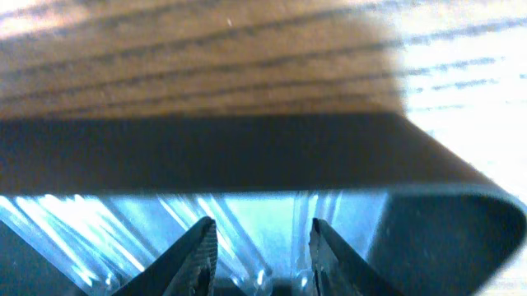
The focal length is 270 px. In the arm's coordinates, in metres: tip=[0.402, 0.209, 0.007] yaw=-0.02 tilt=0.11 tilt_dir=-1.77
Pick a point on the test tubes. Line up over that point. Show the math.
Test tubes: at (100, 234)
Spot straight below the gripper: (264, 194)
Error right in the picture ≈ -0.081 m
Error up in the picture ≈ -0.030 m
Picture right, in the arm's axes = (cos(yaw), sin(yaw)) = (cos(-0.02), sin(-0.02)) = (1.000, -0.020)
Picture up, in the arm's axes = (-sin(yaw), cos(yaw)) = (0.020, 1.000)
Move = error right × picture right + error up × picture up = -0.081 × (1.000, -0.020) + (-0.030) × (0.020, 1.000) = (-0.082, -0.028) m
Target = tip + move = (0.402, 0.209) + (-0.082, -0.028) = (0.320, 0.181) m
Length of the move = √((-0.082)² + (-0.028)²) = 0.087 m
Lined up before moving (within 0.02 m)? 0.087 ≥ 0.02, so no
